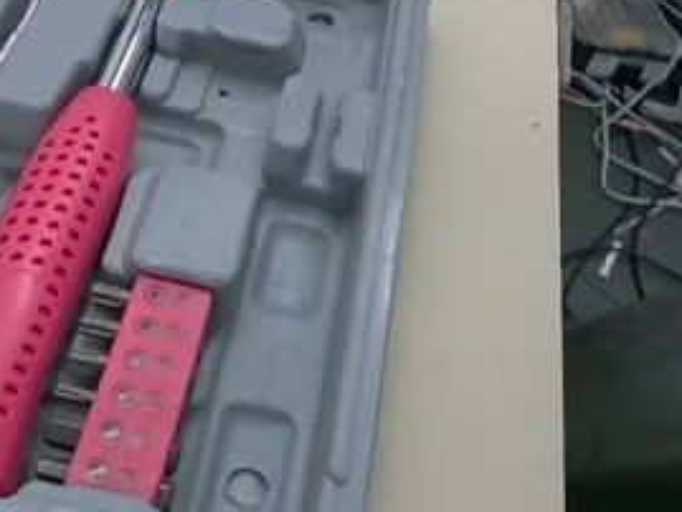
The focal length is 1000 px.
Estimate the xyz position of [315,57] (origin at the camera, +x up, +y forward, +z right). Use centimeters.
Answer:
(5.5, 27.1, -0.7)

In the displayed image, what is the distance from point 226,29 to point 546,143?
0.10 metres

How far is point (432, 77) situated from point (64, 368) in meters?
0.15

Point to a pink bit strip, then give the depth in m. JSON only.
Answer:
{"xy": [135, 378], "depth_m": 0.188}

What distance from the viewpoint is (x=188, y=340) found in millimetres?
196

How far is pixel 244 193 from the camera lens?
0.23 metres

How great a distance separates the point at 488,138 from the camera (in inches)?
11.37

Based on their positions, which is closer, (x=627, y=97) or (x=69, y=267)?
(x=69, y=267)

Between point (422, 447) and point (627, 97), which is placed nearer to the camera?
point (422, 447)

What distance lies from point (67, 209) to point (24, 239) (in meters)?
0.01

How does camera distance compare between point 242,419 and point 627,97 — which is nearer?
point 242,419

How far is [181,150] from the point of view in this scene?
0.24 m

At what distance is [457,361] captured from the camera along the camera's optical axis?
0.763ft

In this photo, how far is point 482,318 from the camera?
0.24 m

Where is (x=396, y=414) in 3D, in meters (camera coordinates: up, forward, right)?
(-0.034, 0.218, 0.012)

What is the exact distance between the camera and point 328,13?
28.6 centimetres

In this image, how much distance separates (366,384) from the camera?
19.5cm

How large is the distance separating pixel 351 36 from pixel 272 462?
0.13m
